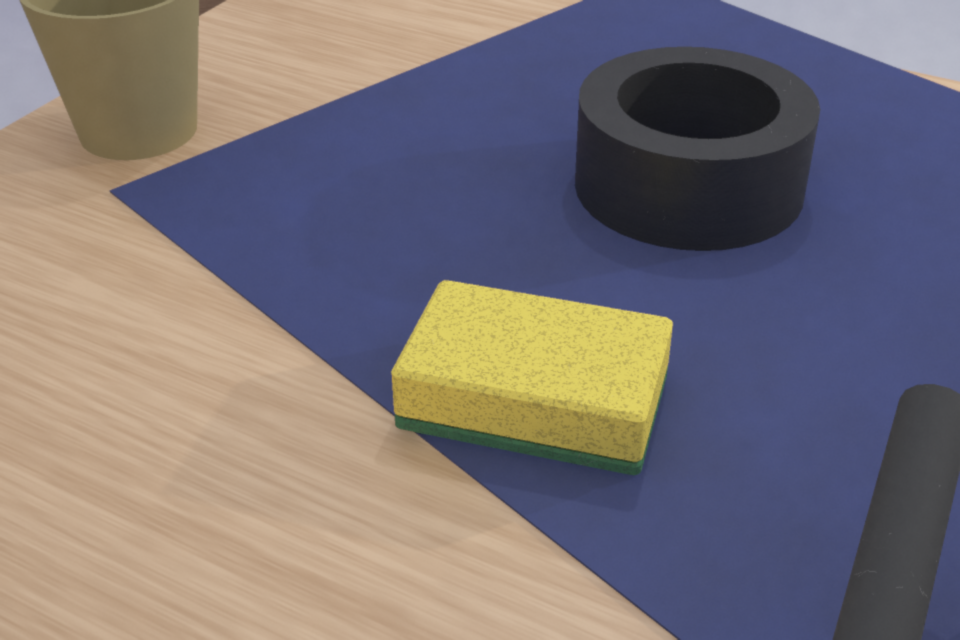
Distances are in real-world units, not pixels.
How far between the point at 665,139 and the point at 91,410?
0.886ft

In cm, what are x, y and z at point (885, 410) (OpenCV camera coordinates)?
(15.7, 3.5, 48.2)

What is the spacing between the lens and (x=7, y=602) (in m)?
0.412

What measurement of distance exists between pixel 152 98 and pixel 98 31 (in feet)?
0.150

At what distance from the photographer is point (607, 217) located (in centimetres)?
58.1

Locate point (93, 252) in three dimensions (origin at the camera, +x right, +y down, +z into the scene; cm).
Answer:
(-17.8, -3.1, 57.3)

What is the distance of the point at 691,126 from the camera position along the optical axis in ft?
2.081

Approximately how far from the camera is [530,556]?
0.426m

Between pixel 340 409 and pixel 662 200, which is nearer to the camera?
pixel 340 409

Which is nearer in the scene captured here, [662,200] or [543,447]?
[543,447]

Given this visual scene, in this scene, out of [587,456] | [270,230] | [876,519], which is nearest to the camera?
[876,519]

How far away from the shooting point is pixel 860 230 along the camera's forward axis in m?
0.581

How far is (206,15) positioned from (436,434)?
1.368 ft

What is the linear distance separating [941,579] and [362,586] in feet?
0.636

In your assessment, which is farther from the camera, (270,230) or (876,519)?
(270,230)

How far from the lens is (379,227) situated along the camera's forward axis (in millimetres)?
585

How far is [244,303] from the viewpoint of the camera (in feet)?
1.775

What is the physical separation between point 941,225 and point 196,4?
37.6 cm

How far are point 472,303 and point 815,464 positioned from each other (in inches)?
5.65

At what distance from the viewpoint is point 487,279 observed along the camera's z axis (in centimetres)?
55.2

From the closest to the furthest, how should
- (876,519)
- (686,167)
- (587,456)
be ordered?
1. (876,519)
2. (587,456)
3. (686,167)

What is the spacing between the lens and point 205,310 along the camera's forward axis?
537mm

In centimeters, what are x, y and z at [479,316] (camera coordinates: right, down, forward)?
(0.0, -0.1, 48.3)
